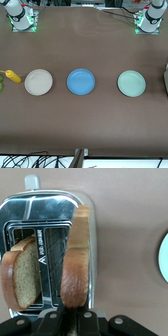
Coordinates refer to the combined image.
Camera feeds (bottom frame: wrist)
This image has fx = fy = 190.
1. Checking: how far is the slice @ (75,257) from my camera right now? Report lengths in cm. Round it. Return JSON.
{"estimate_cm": 13}
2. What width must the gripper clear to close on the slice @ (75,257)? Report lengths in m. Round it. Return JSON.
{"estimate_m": 0.02}
